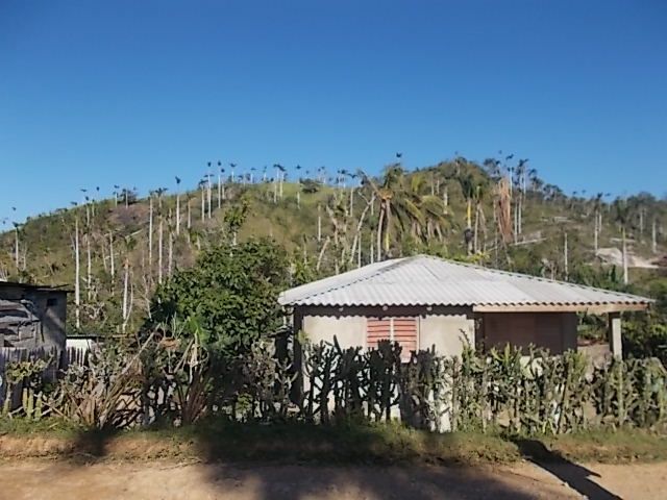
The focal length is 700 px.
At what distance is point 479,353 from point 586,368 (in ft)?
4.91

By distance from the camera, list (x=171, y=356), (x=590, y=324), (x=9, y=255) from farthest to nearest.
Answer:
1. (x=9, y=255)
2. (x=590, y=324)
3. (x=171, y=356)

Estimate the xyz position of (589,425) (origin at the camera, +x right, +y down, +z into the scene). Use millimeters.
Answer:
(3651, 2506, 9992)

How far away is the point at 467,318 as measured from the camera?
14430mm

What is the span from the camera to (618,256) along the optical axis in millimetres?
55719

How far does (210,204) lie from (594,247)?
124 ft

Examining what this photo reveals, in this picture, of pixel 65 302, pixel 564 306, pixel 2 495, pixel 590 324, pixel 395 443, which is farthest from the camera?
pixel 590 324

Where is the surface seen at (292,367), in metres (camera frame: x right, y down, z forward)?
(-0.69, 1.95, 11.66)

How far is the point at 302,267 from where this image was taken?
29000 millimetres

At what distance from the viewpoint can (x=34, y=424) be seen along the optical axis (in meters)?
9.73

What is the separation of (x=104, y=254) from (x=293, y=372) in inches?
1904

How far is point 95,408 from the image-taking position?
32.4ft

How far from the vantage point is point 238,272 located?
54.6 ft

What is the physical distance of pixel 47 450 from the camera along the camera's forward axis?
30.1ft

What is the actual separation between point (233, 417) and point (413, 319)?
5527 millimetres

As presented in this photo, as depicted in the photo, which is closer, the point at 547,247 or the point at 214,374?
the point at 214,374

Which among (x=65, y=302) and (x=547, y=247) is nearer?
(x=65, y=302)

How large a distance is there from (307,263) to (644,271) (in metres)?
26.9

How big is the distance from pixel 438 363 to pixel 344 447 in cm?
187

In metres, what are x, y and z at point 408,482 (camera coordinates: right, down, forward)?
(0.84, 2.63, 7.90)

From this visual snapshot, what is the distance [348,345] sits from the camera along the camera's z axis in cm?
1430

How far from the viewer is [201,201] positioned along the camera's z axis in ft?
253

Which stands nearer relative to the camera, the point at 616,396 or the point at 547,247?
the point at 616,396
